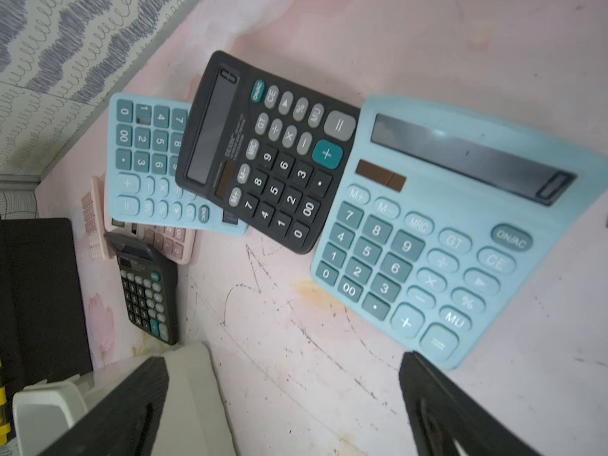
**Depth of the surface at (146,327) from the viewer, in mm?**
about 355 millimetres

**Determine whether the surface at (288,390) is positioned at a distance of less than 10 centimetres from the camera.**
no

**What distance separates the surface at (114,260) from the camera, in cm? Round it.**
about 42 centimetres

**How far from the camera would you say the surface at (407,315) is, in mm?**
about 188 millimetres

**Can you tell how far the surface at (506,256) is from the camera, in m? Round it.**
about 0.15 metres

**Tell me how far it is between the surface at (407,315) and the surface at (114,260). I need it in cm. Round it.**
about 46 centimetres

